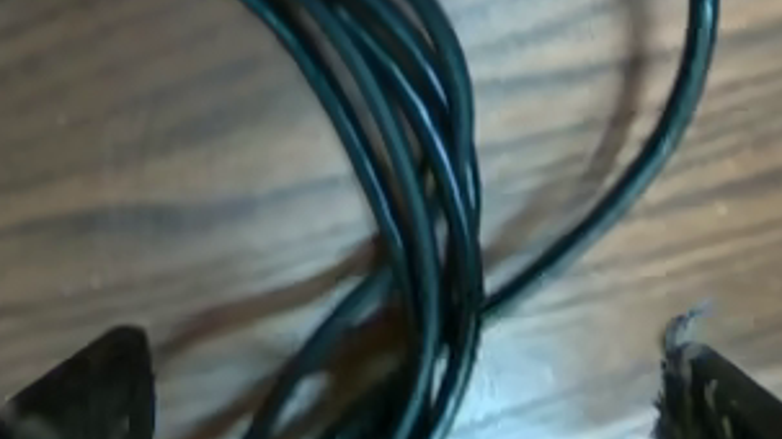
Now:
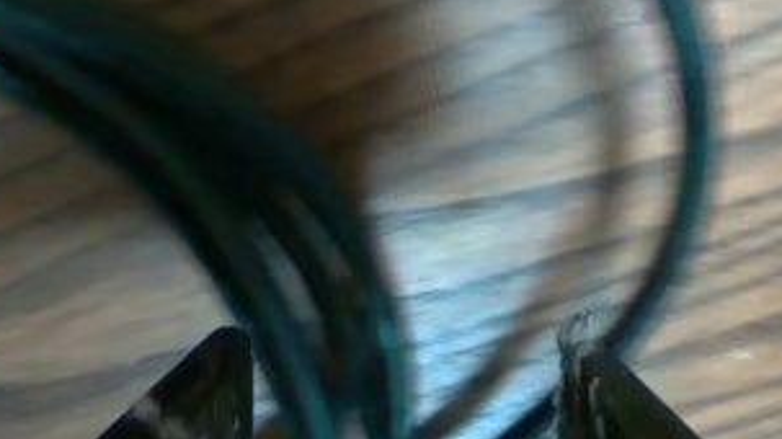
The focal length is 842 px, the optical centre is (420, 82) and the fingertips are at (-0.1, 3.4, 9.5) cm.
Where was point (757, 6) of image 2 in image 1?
out of view
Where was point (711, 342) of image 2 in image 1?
[697, 197]
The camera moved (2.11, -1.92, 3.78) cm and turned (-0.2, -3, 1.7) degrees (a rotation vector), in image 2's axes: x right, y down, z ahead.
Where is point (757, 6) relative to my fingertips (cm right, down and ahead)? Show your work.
Match in image 1: out of view, so can't triangulate
Depth: about 11.6 cm
Right of the camera = (x - centre x) * depth / focal length = (757 - 420) * 11.6 / 842 = 4.6 cm
Down from the camera = (y - centre y) * depth / focal length = (6 - 82) * 11.6 / 842 = -1.0 cm
Offset = (right, down, depth) - fingertips = (4.6, -1.0, 11.6) - (-0.1, 3.4, 9.5) = (4.7, -4.4, 2.1) cm
Between the fingers? no
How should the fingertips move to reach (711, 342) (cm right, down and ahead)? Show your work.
Match in image 1: (697, 197)
Lens distortion: small
Without the rotation = (697, 197) rotated by (0.2, 3, -1.7) degrees = (750, 187)
Disparity in y = 187 - 342 = -155 px
Pixels from centre = 187 - 82 = 105 px
Depth = (focal length * move down - pixels from centre * move ahead) / disparity = (842 * (-1.92) - 105 * 3.78) / (-155) = (-1616.64 - 396.9) / (-155) = -2013.54 / (-155) = 13.0 cm
Right of the camera = (x - centre x) * depth / focal length = (711 - 420) * 13.0 / 842 = 4.5 cm
Down from the camera = (y - centre y) * depth / focal length = (342 - 82) * 13.0 / 842 = 4.0 cm
Offset = (right, down, depth) - fingertips = (4.5, 4.0, 13.0) - (-0.1, 3.4, 9.5) = (4.6, 0.6, 3.5) cm
Between the fingers? no
